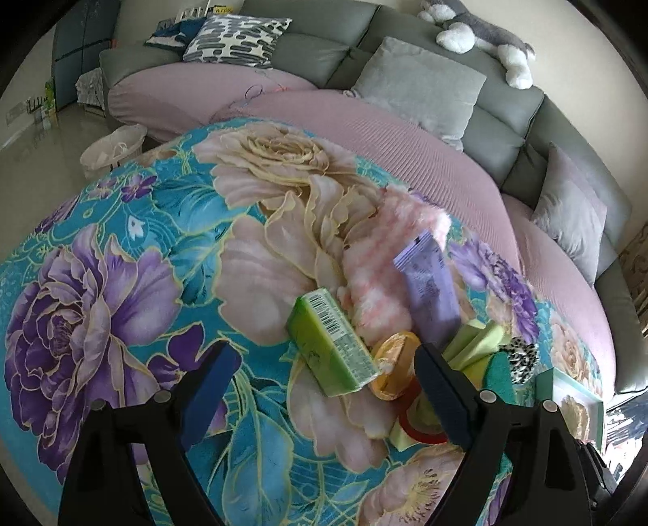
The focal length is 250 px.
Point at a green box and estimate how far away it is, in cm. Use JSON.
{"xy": [332, 344], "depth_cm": 13.6}
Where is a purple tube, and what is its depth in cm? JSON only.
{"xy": [429, 287], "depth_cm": 17.6}
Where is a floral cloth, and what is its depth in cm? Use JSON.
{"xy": [121, 251], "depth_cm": 16.1}
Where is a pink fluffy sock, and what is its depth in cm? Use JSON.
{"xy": [380, 259], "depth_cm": 20.9}
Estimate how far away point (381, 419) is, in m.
0.160
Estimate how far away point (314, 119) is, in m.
0.427
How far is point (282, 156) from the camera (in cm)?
29.1
